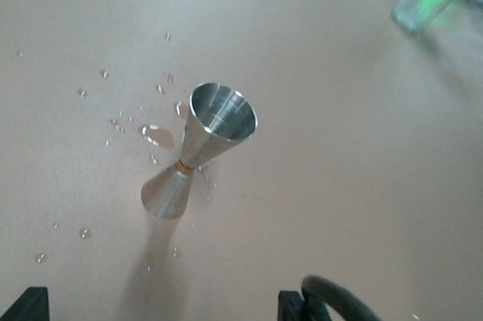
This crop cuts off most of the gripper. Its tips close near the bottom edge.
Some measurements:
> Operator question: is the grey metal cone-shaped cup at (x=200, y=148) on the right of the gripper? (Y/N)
Y.
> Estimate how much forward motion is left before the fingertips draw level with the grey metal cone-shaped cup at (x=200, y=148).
Approx. 0.096 metres.
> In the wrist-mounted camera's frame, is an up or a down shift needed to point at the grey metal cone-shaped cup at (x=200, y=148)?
Up.
